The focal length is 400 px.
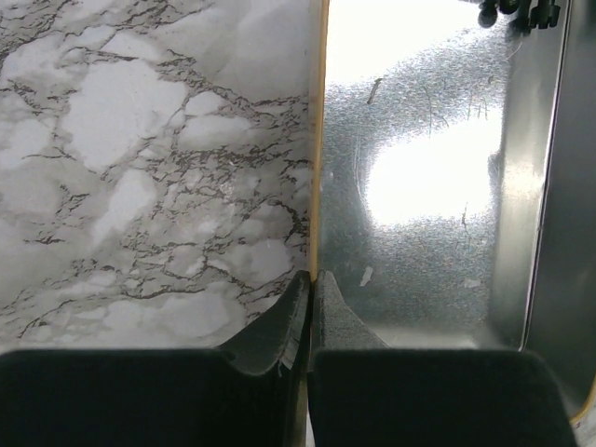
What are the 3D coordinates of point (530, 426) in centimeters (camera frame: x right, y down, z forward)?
(1.8, 1.5, 2.9)

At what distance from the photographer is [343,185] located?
183 millimetres

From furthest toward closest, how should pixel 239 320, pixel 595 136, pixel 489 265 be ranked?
pixel 239 320 > pixel 489 265 > pixel 595 136

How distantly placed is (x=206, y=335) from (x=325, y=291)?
11.3 cm

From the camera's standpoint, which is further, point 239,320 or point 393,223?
point 239,320

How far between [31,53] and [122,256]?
3.86 inches

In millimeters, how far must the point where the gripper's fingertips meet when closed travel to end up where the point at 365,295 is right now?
49

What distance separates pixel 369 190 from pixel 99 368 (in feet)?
0.52

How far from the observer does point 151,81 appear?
19.4cm

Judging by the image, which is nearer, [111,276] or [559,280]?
[559,280]

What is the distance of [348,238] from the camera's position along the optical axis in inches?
7.27

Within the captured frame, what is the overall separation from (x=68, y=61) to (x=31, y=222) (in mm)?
75

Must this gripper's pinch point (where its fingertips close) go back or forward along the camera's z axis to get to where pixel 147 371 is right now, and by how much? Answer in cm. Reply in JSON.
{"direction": "back", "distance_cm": 11.5}

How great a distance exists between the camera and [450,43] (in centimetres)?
18.0

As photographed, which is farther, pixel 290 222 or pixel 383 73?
pixel 290 222

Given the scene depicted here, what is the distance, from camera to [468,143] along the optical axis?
0.18 meters

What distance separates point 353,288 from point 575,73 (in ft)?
0.45

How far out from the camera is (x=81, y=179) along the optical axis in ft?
0.64

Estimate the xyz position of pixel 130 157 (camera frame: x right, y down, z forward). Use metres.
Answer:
(-0.078, -0.031, 0.197)

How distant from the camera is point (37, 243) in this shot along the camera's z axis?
198mm

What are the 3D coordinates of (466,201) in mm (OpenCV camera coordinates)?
(80, -10, 184)

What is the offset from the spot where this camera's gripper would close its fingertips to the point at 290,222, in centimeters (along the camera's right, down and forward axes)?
(-1.0, -2.1, 5.6)

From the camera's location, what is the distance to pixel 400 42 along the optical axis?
0.597 ft

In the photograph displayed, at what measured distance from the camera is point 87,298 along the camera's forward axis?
20.3 centimetres

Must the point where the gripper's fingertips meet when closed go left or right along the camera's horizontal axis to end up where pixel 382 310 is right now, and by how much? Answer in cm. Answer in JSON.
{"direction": "right", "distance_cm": 3.4}

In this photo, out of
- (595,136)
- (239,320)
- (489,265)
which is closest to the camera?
(595,136)

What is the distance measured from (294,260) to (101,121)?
111mm
